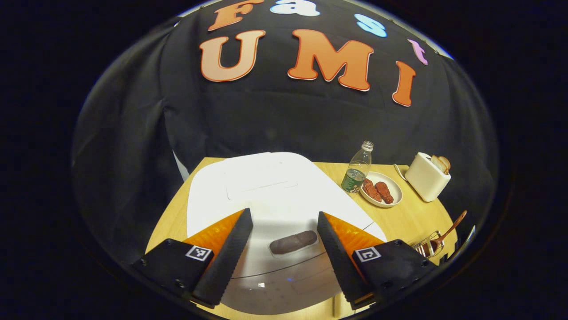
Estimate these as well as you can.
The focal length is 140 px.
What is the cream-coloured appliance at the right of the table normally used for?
Toasting bread
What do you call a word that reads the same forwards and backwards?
A word that reads the same in both directions is called a palindrome.
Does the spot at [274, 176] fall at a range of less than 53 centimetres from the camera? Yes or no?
Yes.
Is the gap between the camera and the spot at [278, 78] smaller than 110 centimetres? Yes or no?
Yes.
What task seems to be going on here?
A gripper seems to be approaching the front of a large white object on a table, perhaps to operate it.
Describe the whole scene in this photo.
A fisheye view shows a gripper with two black and orange fingers over a wooden table, facing a large rounded white object with a dark oval on its front. Around it are a clear bottle, a plate of reddish-brown food and a toaster. Behind the table hangs a black cloth with big colourful letters on it.
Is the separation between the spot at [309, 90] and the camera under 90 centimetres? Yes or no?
Yes.
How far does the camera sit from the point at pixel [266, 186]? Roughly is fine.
About 21 centimetres.
